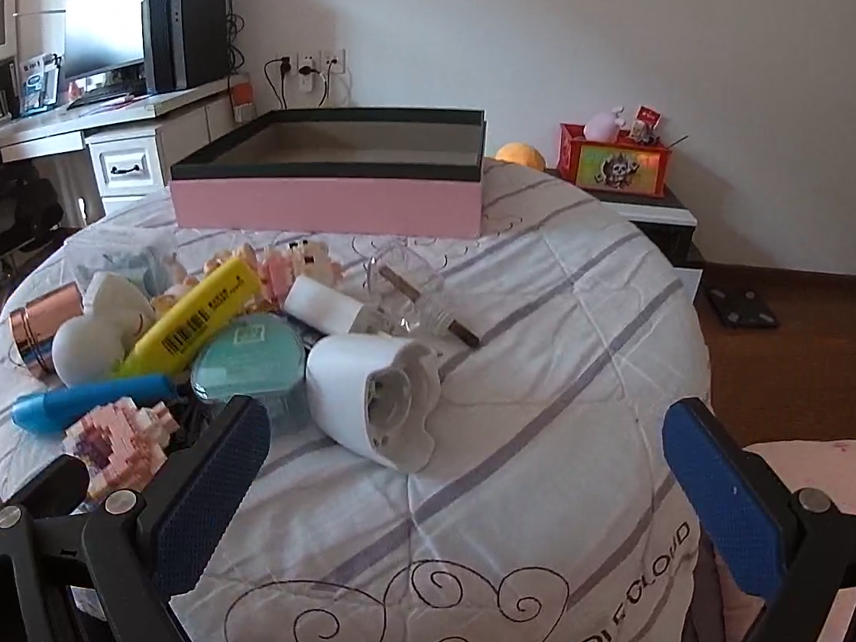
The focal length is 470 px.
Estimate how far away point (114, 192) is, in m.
1.10
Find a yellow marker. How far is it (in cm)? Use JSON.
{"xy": [210, 305], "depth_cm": 20.9}
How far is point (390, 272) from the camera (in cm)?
27.8
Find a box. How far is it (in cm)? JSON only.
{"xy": [338, 170], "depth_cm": 35.3}
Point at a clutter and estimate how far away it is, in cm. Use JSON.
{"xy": [380, 412], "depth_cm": 19.2}
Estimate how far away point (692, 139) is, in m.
1.49
